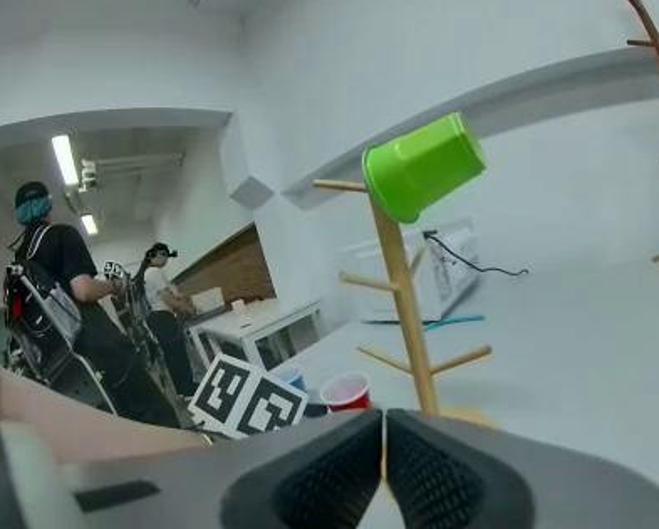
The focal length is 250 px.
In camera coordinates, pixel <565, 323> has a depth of 37.2 cm.
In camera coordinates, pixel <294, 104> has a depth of 146.9 cm.
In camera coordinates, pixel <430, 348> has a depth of 50.8 cm.
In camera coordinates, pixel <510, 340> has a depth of 41.0 cm.
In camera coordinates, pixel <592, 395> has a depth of 19.2 cm.
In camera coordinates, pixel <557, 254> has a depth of 73.4 cm.
